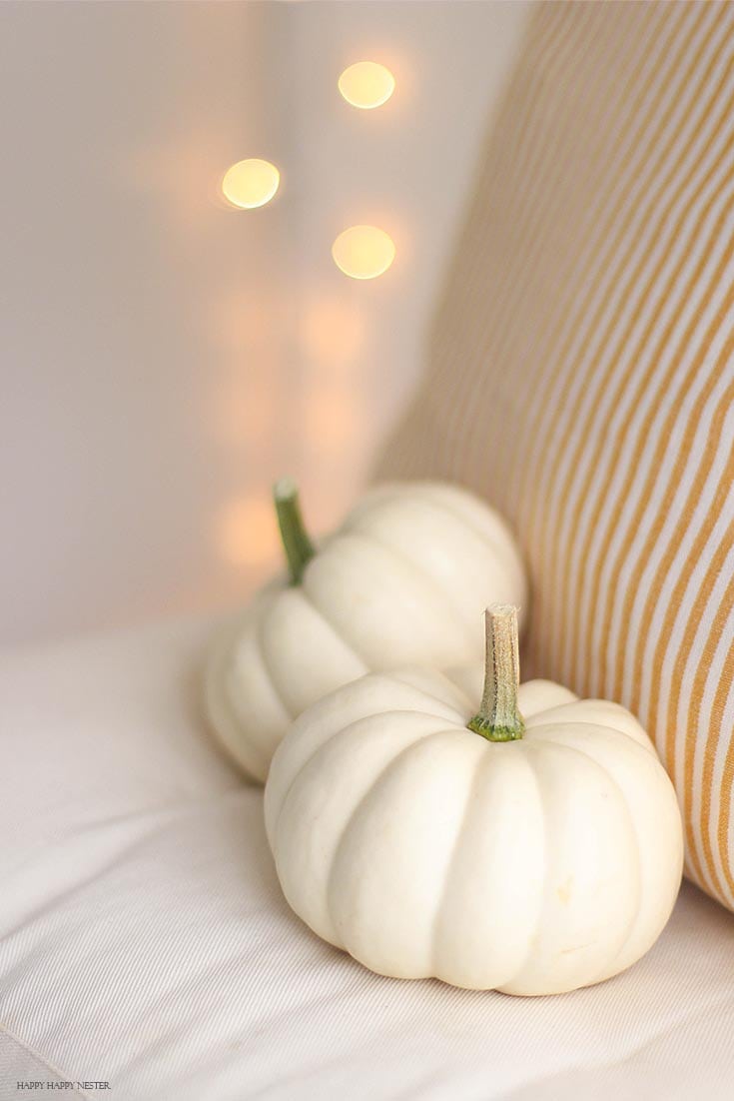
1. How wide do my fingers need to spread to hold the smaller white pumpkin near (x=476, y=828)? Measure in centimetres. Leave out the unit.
9.1
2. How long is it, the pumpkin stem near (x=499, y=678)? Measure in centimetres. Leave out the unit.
3.1
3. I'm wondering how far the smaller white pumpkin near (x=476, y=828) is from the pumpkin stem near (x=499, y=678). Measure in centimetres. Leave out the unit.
3.8
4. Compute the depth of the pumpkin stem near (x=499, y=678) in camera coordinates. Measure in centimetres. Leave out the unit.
39.2
